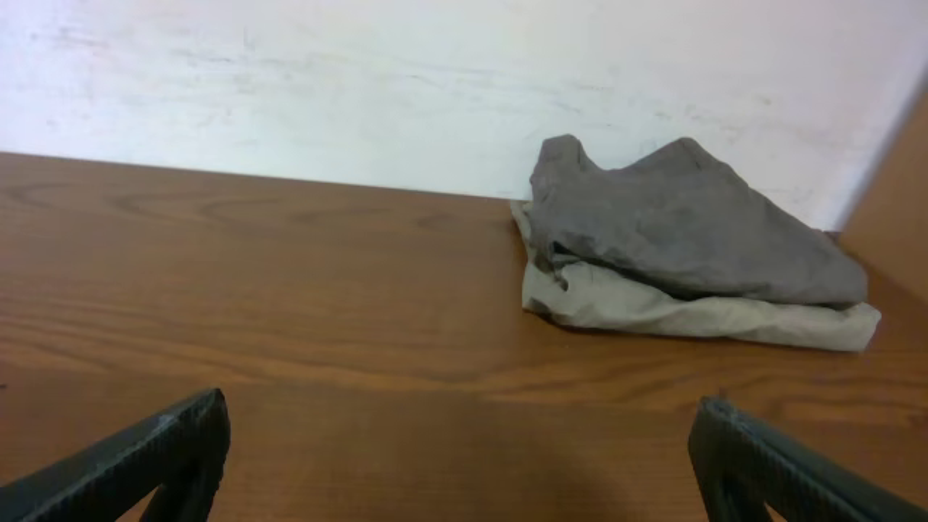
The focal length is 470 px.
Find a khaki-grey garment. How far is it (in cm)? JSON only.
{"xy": [577, 292], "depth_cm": 36.1}
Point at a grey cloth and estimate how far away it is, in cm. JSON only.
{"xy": [664, 219], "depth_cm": 44.5}
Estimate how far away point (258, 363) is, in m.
0.326
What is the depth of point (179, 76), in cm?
54.4
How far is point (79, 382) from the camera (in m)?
0.297
